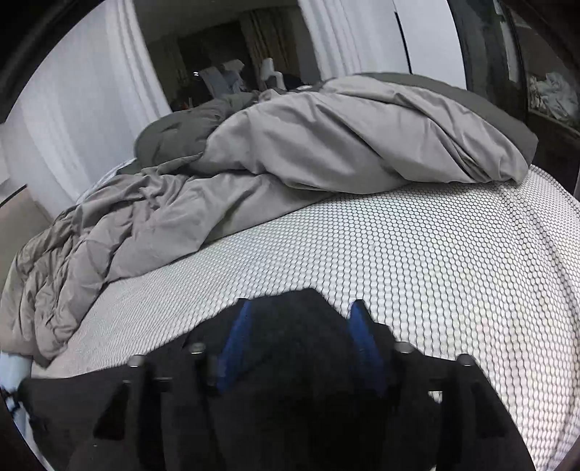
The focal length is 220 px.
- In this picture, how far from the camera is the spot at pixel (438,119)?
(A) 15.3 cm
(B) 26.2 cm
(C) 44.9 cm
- B
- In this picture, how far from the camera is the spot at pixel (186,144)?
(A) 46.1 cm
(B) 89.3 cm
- A
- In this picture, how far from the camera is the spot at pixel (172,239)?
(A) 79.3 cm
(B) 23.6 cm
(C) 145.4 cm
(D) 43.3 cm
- D
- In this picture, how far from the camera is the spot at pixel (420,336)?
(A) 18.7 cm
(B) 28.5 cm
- A
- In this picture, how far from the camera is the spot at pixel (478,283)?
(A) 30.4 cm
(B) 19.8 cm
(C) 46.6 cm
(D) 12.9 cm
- B
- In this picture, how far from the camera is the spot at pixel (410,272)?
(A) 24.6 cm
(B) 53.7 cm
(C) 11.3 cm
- A
